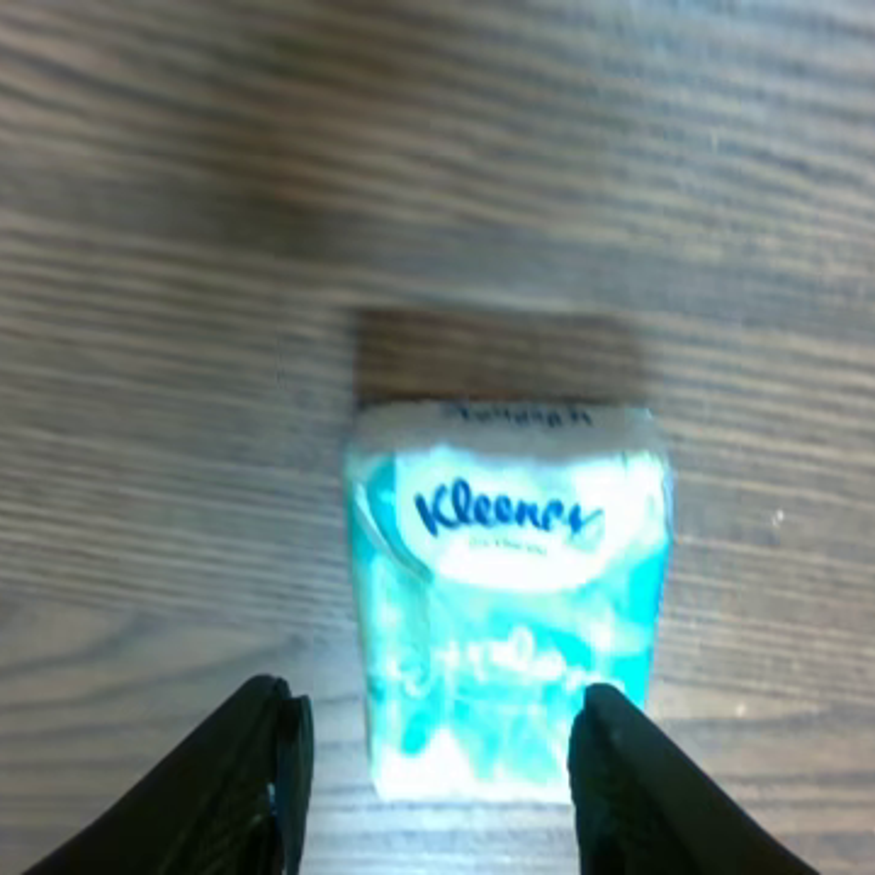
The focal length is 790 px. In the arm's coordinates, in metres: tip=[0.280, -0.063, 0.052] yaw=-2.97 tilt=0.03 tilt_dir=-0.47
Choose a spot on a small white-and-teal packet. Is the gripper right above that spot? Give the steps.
Small white-and-teal packet: at (509, 494)
Going straight down, the gripper lands at: (432, 561)
Gap right in the picture ≈ 0.011 m
Gap up in the picture ≈ 0.011 m
Picture right, in the arm's axes = (cos(yaw), sin(yaw)) = (cos(-2.97), sin(-2.97)) = (-0.985, -0.171)
Picture up, in the arm's axes = (-sin(yaw), cos(yaw)) = (0.171, -0.985)
Move = gap right · picture right + gap up · picture up = 0.011 · (-0.985, -0.171) + 0.011 · (0.171, -0.985) = (-0.009, -0.013) m
Target = tip + move = (0.280, -0.063) + (-0.009, -0.013) = (0.271, -0.076) m
Length of the move = √((-0.009)² + (-0.013)²) = 0.016 m
Lined up (within 0.02 m)? 0.016 < 0.02, so yes
